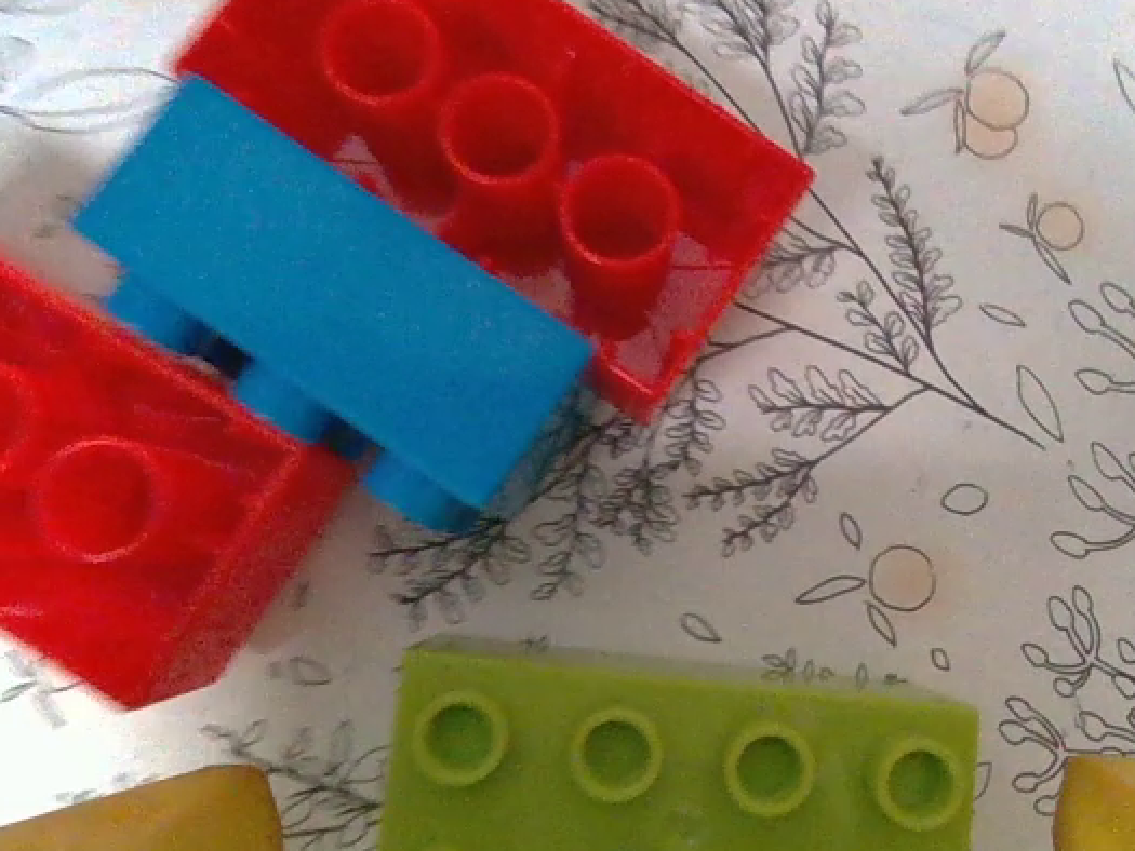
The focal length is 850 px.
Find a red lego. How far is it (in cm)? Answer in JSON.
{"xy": [141, 517], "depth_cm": 8.9}
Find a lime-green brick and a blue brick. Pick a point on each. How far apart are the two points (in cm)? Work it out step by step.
Lime-green brick: pixel (597, 811), depth ≈ 8.8 cm
Blue brick: pixel (366, 325), depth ≈ 8.0 cm
Offset in the image plane ≈ 5.4 cm
Depth offset = 8.8 - 8.0 = 0.8 cm
Total distance = √(offset in the image plane² + depth offset²) = √(5.4² + 0.8²) = 5.5 cm
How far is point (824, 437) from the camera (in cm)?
11.4
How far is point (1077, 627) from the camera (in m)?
0.113
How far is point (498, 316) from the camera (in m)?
0.080
